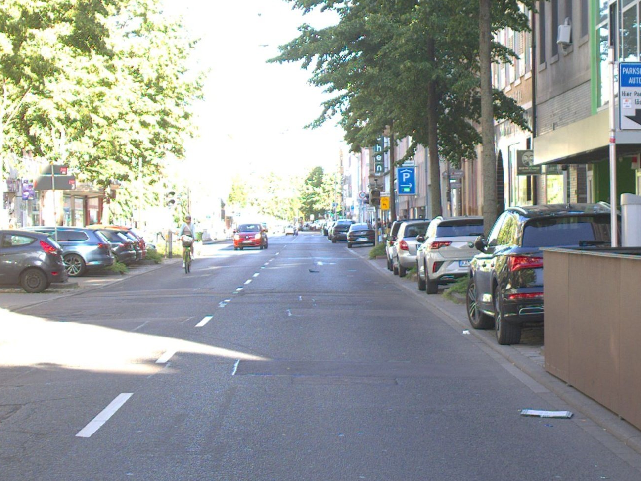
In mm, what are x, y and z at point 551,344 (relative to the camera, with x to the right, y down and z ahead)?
(2696, 1206, 19770)

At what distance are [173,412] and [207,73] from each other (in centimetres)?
5005

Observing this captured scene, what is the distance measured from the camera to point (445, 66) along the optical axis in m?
40.8

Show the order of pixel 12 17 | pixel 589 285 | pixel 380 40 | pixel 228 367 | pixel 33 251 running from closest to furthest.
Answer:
pixel 589 285 < pixel 228 367 < pixel 12 17 < pixel 33 251 < pixel 380 40

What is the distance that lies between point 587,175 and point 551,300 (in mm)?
22540

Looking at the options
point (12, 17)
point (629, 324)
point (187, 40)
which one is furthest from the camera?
point (187, 40)

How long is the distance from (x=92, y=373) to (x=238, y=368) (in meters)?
1.43

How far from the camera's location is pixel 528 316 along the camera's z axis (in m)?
19.6

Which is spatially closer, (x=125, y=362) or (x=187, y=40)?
(x=125, y=362)

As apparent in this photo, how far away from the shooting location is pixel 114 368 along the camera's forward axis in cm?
1697

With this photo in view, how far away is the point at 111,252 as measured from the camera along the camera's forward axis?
4957 cm

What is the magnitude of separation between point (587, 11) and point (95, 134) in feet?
57.2

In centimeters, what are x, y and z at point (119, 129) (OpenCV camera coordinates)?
(-614, -335, 5172)

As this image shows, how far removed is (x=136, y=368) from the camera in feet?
55.8

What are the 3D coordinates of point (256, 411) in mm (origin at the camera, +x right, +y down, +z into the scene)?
(-489, 1304, 13026)

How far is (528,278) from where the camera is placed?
1973cm

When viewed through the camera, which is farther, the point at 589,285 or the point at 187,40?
the point at 187,40

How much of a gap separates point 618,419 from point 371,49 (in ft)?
95.1

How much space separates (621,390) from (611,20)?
2586cm

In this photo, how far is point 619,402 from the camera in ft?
43.6

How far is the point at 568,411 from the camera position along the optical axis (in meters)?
13.4

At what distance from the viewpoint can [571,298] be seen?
52.6ft

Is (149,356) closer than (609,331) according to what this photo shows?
No
